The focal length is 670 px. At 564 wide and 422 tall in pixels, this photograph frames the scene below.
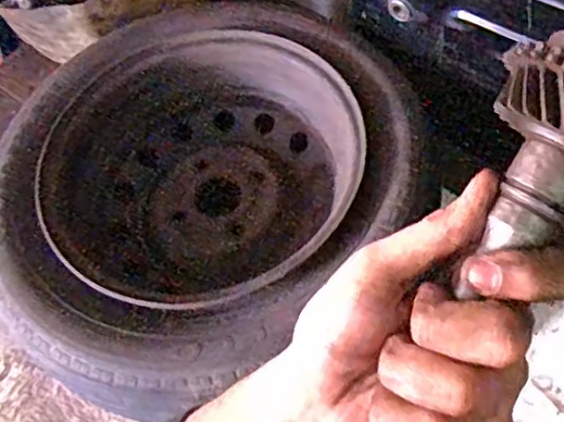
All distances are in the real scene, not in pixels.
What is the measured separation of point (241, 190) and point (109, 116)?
200 millimetres

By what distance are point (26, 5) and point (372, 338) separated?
2.700 ft

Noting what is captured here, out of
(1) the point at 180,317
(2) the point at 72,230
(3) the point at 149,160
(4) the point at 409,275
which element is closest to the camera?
(4) the point at 409,275

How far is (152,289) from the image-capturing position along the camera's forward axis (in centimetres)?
83.0

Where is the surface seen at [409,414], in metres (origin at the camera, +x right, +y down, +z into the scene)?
(0.043, 0.068, 0.235)

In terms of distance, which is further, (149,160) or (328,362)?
(149,160)

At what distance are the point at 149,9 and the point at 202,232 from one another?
365 millimetres

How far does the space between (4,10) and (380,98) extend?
1.887 feet

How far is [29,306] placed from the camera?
0.709 m

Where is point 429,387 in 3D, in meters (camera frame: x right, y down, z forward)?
(0.050, 0.058, 0.231)

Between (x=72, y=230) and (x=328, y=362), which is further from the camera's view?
(x=72, y=230)

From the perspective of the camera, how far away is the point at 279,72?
87.0cm

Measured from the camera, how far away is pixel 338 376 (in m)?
0.265

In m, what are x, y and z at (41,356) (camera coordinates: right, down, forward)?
(-0.240, 0.143, 0.700)

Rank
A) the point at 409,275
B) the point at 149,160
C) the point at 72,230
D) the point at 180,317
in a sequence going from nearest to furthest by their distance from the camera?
the point at 409,275 → the point at 180,317 → the point at 72,230 → the point at 149,160

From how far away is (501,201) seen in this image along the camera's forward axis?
242 millimetres

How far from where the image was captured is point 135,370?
0.686 metres

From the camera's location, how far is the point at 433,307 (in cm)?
23.5

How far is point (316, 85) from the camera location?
0.839 m

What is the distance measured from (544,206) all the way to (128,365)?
535 mm

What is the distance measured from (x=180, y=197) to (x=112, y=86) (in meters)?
0.172

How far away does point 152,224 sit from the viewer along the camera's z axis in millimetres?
867
